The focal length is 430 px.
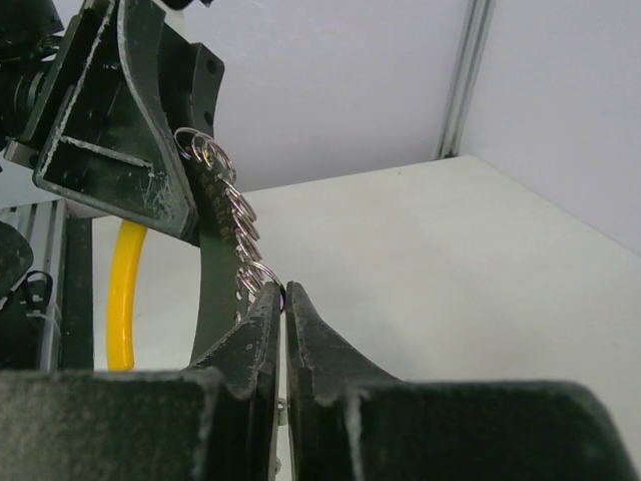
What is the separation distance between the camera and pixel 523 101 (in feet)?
2.35

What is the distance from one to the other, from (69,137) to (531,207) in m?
0.68

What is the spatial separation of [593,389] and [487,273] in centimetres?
17.9

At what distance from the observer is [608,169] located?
24.12 inches

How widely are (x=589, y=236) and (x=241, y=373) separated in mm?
687

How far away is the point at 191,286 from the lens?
516 mm

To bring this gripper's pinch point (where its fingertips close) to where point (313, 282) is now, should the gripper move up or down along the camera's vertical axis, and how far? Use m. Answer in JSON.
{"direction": "down", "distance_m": 0.034}

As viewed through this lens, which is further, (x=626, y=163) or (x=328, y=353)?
(x=626, y=163)

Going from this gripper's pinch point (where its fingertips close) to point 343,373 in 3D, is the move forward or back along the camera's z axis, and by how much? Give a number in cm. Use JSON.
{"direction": "back", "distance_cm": 7.3}

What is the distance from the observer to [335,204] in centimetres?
69.0

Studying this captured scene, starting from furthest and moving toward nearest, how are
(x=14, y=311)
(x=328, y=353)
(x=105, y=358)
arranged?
(x=105, y=358) > (x=14, y=311) > (x=328, y=353)

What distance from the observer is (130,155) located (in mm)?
181

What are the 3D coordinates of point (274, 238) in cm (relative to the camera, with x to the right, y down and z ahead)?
(-6.6, -0.2, 60.7)

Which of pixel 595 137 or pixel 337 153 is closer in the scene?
pixel 595 137

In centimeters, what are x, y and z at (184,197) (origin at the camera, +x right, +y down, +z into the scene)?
(-5.3, -1.6, 16.3)

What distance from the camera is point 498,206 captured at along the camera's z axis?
2.303ft

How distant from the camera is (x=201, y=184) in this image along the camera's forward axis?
0.576 feet

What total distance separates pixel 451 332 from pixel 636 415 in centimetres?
17.1

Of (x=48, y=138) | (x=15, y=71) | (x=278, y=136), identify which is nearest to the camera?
(x=48, y=138)

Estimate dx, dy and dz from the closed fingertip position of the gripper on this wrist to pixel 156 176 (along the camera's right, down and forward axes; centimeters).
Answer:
(-5.4, -4.3, 2.3)

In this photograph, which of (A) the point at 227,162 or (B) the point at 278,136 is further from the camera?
(B) the point at 278,136

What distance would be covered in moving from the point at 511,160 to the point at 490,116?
0.09m

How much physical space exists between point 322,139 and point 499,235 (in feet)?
1.13

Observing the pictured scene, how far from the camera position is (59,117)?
0.18 m

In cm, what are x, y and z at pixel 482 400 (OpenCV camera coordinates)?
(1.2, 1.2, 3.4)

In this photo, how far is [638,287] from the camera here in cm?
55.2

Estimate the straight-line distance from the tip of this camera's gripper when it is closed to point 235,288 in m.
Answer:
0.02
